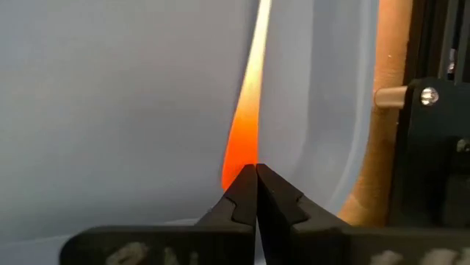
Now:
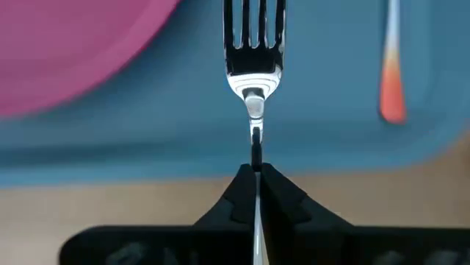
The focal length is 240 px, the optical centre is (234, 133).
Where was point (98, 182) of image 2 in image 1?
out of view
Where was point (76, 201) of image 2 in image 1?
out of view
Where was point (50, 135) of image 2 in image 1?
out of view
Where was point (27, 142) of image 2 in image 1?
out of view
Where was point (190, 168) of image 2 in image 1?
out of view
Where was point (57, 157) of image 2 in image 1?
out of view
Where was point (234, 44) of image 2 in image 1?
out of view
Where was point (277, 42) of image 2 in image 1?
moved
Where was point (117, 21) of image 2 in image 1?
out of view
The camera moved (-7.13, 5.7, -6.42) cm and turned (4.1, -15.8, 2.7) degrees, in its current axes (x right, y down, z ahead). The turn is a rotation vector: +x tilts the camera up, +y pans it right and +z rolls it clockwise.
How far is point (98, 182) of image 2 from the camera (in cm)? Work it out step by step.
Match in image 1: out of view, so can't triangulate
Estimated depth ≈ 16.5 cm
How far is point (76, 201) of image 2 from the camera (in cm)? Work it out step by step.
Match in image 1: out of view, so can't triangulate
Estimated depth ≈ 16.5 cm
